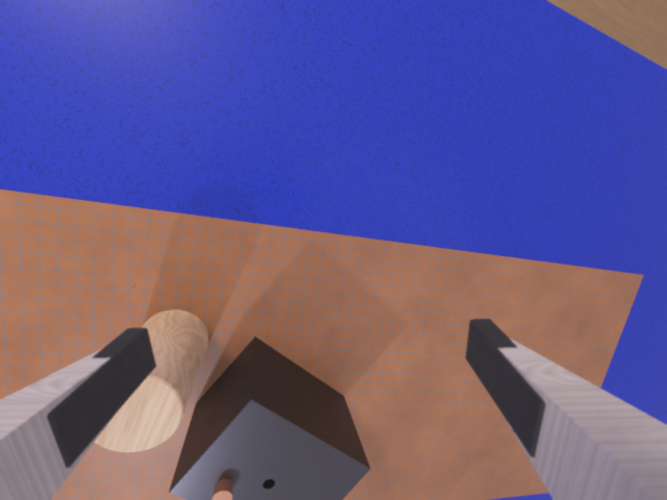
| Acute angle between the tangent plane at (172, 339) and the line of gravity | 0° |
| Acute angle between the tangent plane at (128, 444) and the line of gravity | 90° |
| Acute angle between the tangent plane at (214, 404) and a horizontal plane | 90° |
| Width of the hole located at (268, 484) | 0.8 centimetres |
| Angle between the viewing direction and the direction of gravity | 18° |
